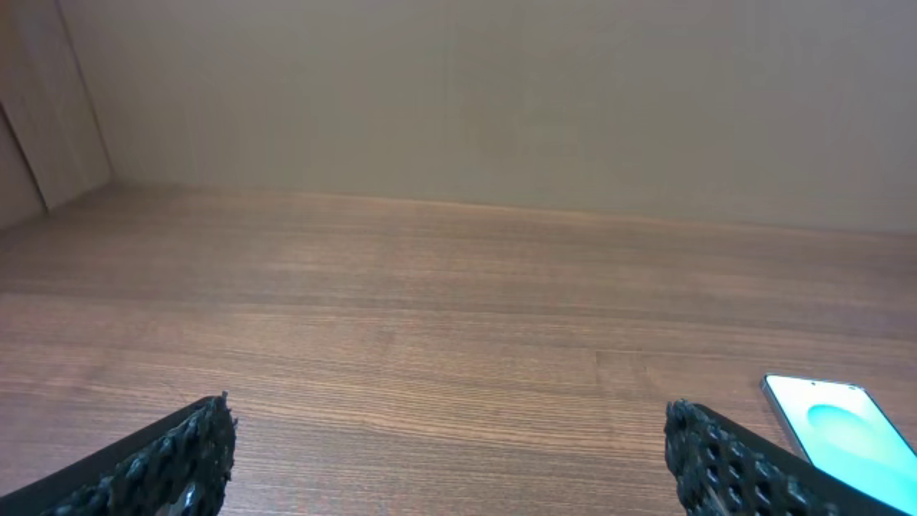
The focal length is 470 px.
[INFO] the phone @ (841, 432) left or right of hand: Right
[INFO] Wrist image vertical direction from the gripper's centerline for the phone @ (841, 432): Down
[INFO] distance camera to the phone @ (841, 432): 30.6 centimeters
